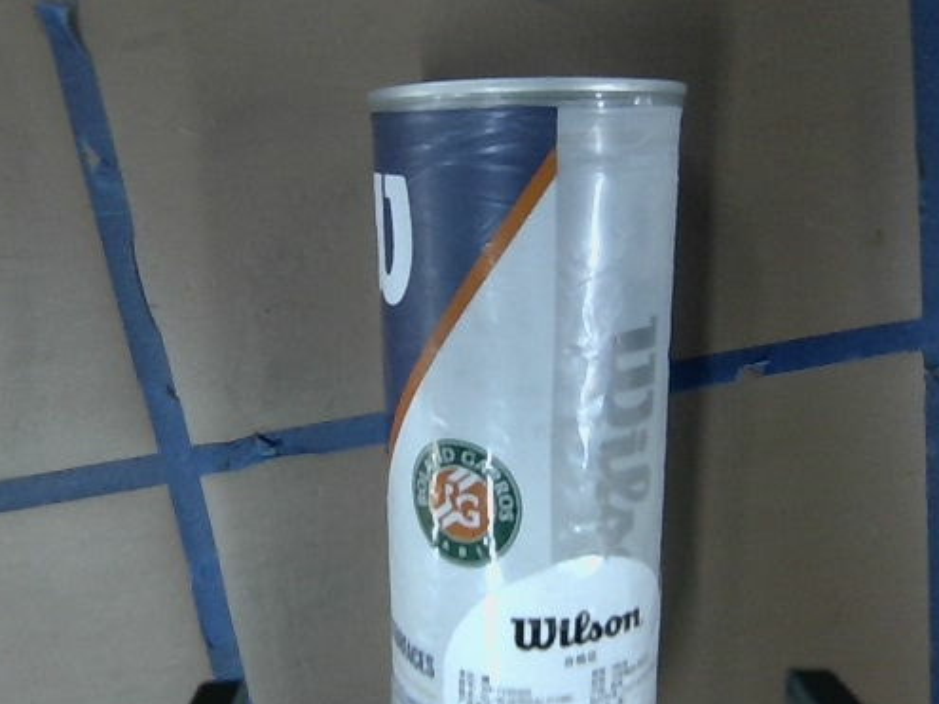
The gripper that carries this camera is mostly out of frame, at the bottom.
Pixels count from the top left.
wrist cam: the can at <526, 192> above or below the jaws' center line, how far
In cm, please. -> up 9.5 centimeters
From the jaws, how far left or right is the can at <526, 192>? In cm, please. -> right 0.5 centimeters
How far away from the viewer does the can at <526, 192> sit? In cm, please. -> 18.7 centimeters
